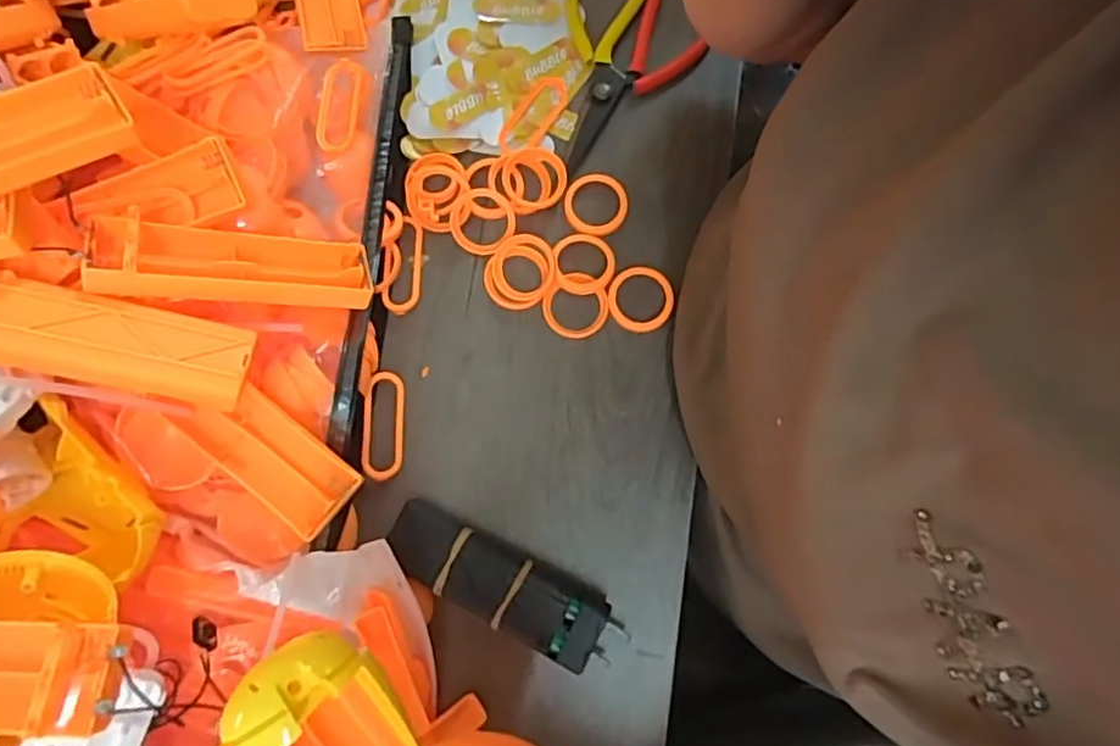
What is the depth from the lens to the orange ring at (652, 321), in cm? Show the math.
Opposite edges: (607, 298), (675, 298)
Actual size across the view ≈ 3.6 cm
Apparent size = 675 − 607 = 68 px
Focal length ≈ 680 px
Depth = focal length × actual size ÷ apparent size = 680 × 3.6 ÷ 68 = 36.0 cm
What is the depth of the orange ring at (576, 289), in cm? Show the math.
Opposite edges: (576, 273), (576, 340)
Actual size across the view ≈ 3.6 cm
Apparent size = 340 − 273 = 67 px
Depth = focal length × actual size ÷ apparent size = 680 × 3.6 ÷ 67 = 36.5 cm
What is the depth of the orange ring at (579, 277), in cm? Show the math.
Opposite edges: (585, 234), (585, 295)
Actual size across the view ≈ 3.3 cm
Apparent size = 295 − 234 = 61 px
Depth = focal length × actual size ÷ apparent size = 680 × 3.3 ÷ 61 = 36.8 cm
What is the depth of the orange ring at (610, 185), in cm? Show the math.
Opposite edges: (562, 205), (629, 205)
Actual size across the view ≈ 3.7 cm
Apparent size = 629 − 562 = 67 px
Depth = focal length × actual size ÷ apparent size = 680 × 3.7 ÷ 67 = 37.6 cm
